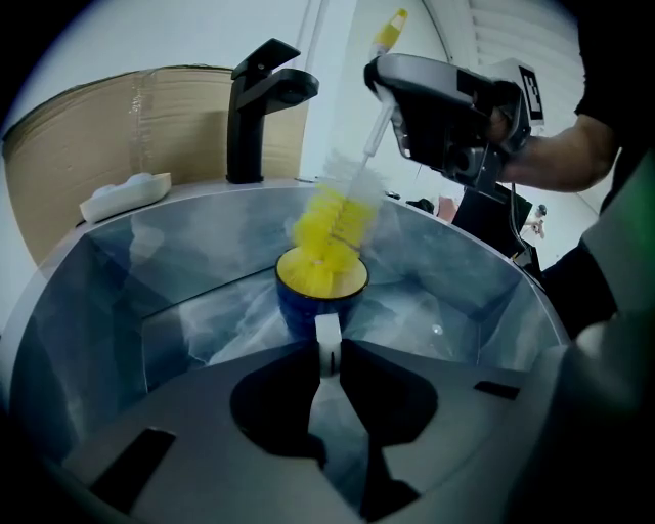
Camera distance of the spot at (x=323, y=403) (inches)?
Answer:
4.3 in
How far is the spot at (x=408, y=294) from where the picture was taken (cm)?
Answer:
24.2 cm
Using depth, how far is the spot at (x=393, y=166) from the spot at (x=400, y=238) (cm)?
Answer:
119.5 cm
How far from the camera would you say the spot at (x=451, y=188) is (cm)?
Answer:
130.5 cm
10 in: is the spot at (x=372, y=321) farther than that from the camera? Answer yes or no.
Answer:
no
